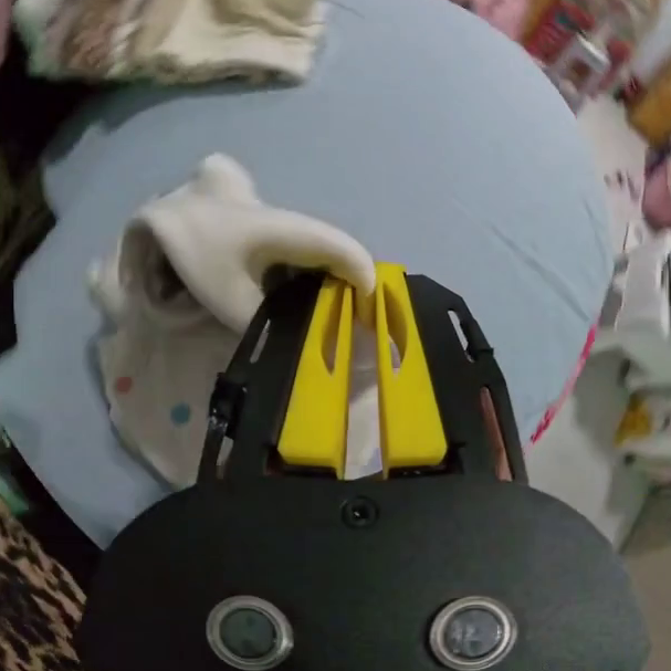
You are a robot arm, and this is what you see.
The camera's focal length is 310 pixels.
Estimate how far from the lens the spot at column 503, row 173 is. Reply in plain English. -> Looking through the camera, the spot at column 503, row 173 is about 41.0 centimeters away.
Could you tell me how far apart the spot at column 464, row 72 and the spot at column 597, row 219 really are? Reply in plain English. -> distance from the spot at column 464, row 72 to the spot at column 597, row 219 is roughly 40.7 centimeters
The spot at column 632, row 366 is how far from the camera? Reply in plain English. -> The photo places the spot at column 632, row 366 at a depth of 120.3 centimeters.
What distance separates the spot at column 587, row 164 from the camera? Reply in plain English. -> Seen from the camera, the spot at column 587, row 164 lies at a depth of 43.8 centimeters.
Tell me the distance between the camera and the spot at column 464, row 72. Reply in plain English. -> The spot at column 464, row 72 has a depth from the camera of 44.7 centimeters.
Tell me: the spot at column 497, row 262 or the spot at column 559, row 434, which is nearer the camera? Reply in plain English. -> Between the spot at column 497, row 262 and the spot at column 559, row 434, the one more in the foreground is the spot at column 497, row 262.
How far off is the spot at column 597, row 219 from whoever took this picture? Reply in plain English. -> Seen from the camera, the spot at column 597, row 219 lies at a depth of 42.0 centimeters.
